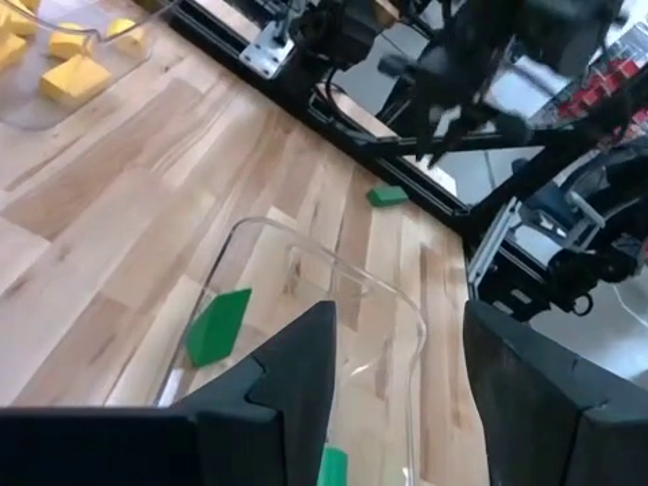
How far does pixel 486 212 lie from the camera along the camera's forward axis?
687 millimetres

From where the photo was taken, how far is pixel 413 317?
51.5 centimetres

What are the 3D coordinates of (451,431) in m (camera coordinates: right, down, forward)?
(0.131, 0.194, 0.436)

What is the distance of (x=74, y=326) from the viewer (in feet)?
0.986

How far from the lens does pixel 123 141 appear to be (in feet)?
1.391

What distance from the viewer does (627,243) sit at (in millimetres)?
717

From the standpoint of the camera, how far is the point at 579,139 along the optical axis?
577 millimetres

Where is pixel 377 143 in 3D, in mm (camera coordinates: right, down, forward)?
(81, -148, 649)

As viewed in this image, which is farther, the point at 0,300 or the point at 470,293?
the point at 470,293

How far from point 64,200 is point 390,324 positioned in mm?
327

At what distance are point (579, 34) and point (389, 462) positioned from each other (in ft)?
1.295

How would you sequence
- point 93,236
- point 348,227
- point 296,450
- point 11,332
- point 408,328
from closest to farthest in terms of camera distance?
point 296,450 < point 11,332 < point 93,236 < point 408,328 < point 348,227

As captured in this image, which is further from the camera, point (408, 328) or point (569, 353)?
point (408, 328)

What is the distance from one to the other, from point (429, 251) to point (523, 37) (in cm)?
32.7

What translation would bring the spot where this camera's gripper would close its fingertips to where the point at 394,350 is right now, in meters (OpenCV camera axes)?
(0.056, 0.095, 0.354)

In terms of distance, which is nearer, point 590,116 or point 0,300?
point 0,300

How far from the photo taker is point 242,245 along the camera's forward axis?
0.430m

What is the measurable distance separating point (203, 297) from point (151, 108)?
227 mm

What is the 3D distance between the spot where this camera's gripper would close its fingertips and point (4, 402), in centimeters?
25.5

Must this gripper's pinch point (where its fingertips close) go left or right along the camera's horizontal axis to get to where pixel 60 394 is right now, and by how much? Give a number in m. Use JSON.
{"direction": "left", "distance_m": 0.176}

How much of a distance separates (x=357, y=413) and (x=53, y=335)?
0.240m

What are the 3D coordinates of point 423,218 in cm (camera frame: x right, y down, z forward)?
(15.8, -4.0, 68.3)

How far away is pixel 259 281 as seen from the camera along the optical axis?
415mm

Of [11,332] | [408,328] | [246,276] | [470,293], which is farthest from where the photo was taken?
[470,293]

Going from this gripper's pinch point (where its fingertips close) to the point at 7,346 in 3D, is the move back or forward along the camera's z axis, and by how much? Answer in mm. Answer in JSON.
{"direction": "forward", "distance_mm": 165}

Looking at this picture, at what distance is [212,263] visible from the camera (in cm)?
39.6

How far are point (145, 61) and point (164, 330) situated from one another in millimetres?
335
